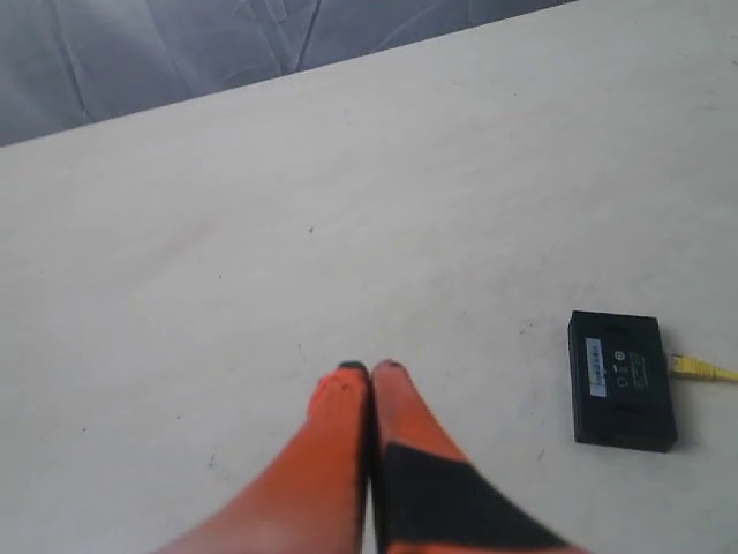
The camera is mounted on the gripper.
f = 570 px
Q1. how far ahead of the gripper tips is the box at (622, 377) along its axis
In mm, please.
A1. approximately 202mm

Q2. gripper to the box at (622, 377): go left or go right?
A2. right

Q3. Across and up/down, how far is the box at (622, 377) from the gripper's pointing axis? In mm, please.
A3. right by 155mm and down by 125mm

